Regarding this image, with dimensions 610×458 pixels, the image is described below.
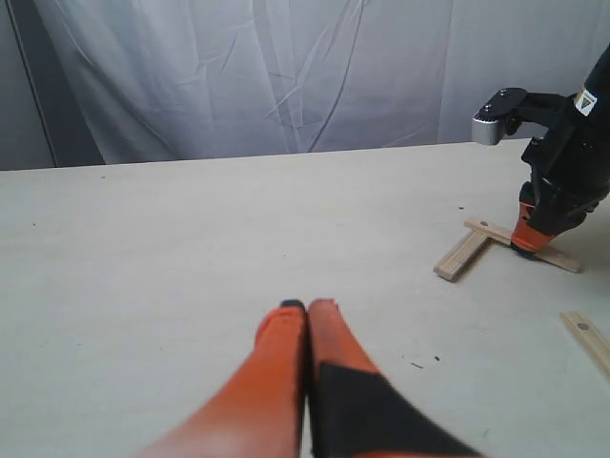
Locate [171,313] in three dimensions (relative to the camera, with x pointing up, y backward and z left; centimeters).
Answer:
(-9.1, -40.5, 11.4)

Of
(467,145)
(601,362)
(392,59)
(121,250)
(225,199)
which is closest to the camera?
(601,362)

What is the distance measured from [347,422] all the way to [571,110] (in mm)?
364

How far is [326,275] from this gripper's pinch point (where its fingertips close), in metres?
0.329

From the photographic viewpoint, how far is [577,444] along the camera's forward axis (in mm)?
295

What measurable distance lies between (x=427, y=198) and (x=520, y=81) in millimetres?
397

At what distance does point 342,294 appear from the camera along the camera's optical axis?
42.3cm

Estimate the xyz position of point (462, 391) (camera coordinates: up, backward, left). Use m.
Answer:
(-0.128, -0.330, -0.111)

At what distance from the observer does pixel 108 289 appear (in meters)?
0.434

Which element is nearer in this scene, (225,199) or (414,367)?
(414,367)

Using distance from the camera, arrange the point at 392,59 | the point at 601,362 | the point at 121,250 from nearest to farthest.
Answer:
the point at 601,362 < the point at 121,250 < the point at 392,59

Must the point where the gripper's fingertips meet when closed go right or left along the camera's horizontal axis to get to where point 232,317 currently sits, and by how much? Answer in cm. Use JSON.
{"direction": "left", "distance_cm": 6.2}

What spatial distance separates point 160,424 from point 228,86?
1.945ft

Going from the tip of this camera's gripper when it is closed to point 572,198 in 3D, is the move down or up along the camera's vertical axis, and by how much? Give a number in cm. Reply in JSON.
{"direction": "up", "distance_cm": 3.9}

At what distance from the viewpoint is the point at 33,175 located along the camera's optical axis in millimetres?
650

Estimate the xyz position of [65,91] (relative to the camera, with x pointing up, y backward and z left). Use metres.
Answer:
(0.220, -0.892, 0.448)

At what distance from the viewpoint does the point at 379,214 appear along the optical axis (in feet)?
1.796

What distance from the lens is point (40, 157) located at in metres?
0.938

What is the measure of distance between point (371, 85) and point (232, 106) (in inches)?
9.52

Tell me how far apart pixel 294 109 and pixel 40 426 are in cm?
61.6

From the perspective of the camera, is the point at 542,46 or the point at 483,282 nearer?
the point at 483,282

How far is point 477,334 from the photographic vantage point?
37.8 cm

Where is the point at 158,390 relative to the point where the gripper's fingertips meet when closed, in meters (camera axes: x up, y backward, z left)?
(-0.097, -0.215, 0.104)

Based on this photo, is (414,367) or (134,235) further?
(134,235)

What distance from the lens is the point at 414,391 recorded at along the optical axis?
0.330m

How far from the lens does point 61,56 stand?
83.8 cm

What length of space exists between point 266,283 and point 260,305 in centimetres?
3.0
